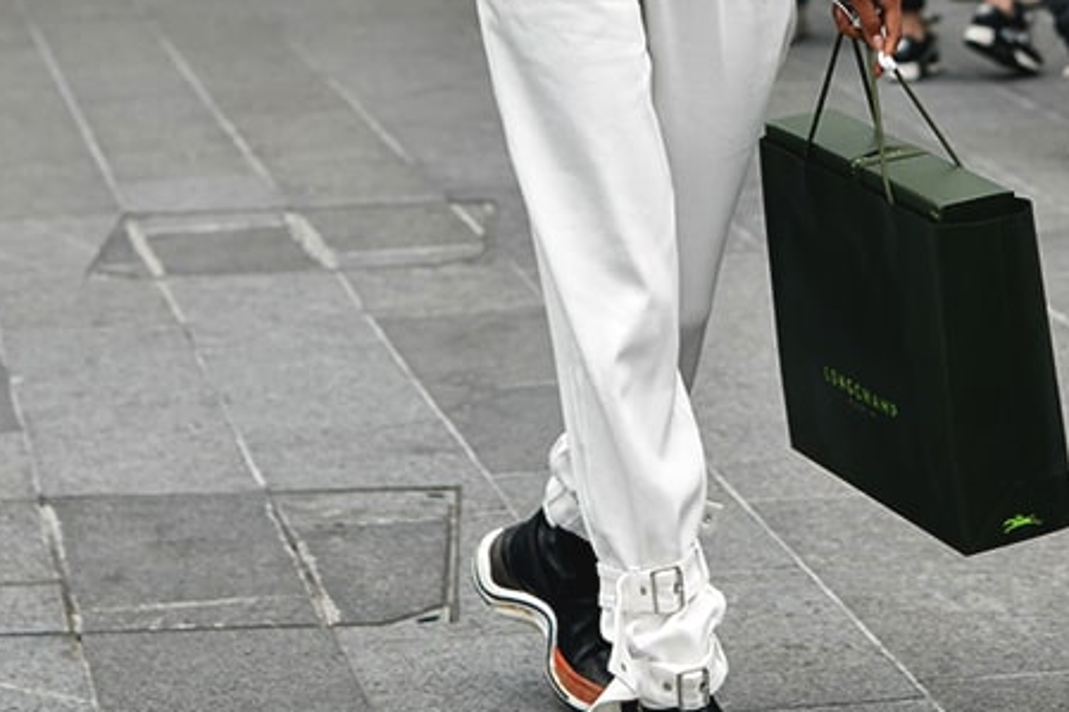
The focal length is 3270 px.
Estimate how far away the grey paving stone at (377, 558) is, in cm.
480.5
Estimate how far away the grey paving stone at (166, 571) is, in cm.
477.0
